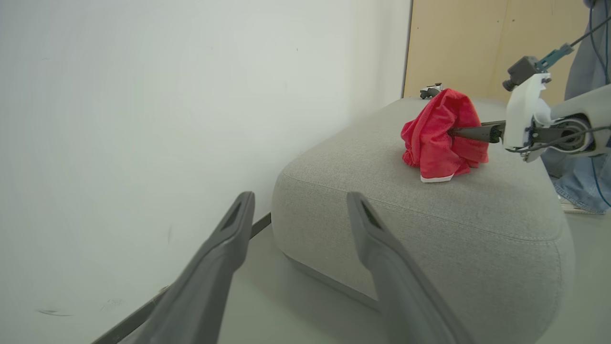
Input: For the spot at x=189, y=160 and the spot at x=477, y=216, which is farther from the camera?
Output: The spot at x=189, y=160 is the more distant one.
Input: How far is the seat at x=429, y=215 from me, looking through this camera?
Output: I'd estimate 39.1 centimetres.
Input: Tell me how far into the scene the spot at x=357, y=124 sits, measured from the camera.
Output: Estimated at 80.1 centimetres.
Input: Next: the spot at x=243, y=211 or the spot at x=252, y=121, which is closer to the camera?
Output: The nearer one is the spot at x=243, y=211.
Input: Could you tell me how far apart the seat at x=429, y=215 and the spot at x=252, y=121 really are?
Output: 61.0 centimetres
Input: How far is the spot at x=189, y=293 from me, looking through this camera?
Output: It's 6.1 centimetres away.
